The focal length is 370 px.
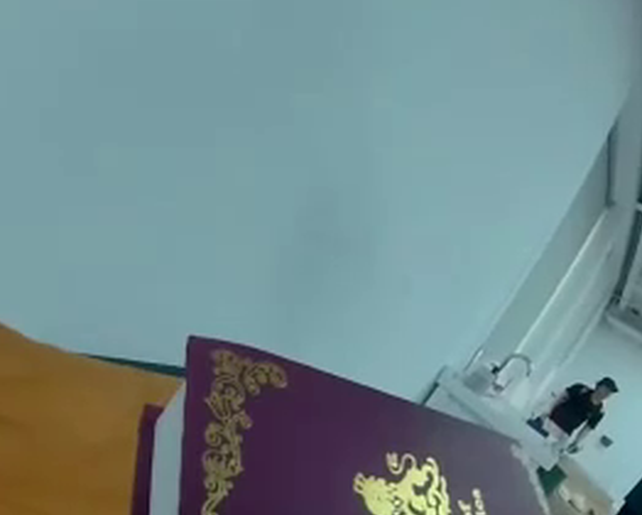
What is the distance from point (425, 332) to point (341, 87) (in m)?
0.76

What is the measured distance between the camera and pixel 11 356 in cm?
26.2

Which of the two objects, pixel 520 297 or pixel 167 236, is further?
pixel 520 297

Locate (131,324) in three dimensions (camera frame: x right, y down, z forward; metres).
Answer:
(-0.276, 0.086, 0.494)

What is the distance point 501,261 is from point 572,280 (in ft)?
6.70

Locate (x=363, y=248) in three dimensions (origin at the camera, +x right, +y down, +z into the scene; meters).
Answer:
(0.086, -0.019, 0.768)

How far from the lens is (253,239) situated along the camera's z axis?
0.59m

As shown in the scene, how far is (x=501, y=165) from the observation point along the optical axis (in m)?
0.99

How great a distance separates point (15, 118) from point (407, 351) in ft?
3.44

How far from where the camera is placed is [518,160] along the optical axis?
1.05 meters

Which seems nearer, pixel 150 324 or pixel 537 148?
pixel 150 324

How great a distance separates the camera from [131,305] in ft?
1.59

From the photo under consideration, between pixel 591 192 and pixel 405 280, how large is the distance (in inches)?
85.89

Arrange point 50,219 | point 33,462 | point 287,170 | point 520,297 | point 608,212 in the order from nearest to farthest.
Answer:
point 33,462 < point 50,219 < point 287,170 < point 520,297 < point 608,212

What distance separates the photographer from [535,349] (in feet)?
8.95

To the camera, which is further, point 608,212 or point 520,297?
point 608,212

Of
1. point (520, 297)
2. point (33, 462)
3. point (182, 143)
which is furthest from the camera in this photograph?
point (520, 297)

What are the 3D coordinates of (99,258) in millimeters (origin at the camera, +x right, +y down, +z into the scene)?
(-281, -12, 437)

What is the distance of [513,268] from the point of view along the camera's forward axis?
1363mm

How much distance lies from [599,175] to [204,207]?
2.71 metres

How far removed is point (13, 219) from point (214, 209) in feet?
0.85

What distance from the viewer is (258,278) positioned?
620mm

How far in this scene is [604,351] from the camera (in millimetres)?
4634
